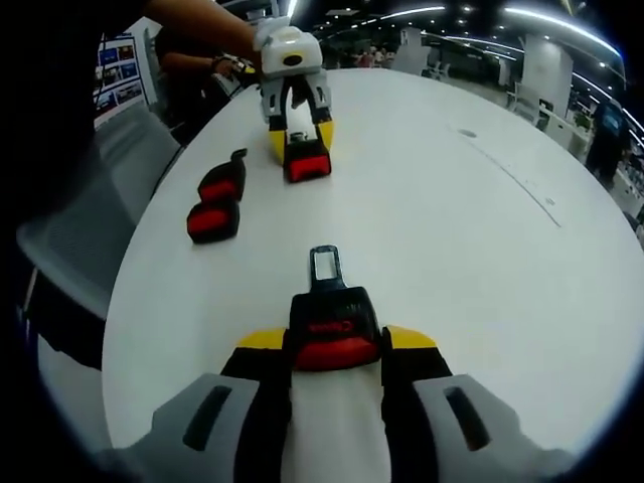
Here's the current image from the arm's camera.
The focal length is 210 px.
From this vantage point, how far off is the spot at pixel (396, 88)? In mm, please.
approximately 597 mm
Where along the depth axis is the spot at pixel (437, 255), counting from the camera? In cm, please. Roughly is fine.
approximately 16 cm
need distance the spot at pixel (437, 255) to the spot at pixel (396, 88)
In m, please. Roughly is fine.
approximately 0.72 m
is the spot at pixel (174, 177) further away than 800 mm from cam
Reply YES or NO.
NO
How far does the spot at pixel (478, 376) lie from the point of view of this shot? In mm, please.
approximately 92 mm
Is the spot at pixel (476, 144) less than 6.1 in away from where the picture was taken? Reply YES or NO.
NO
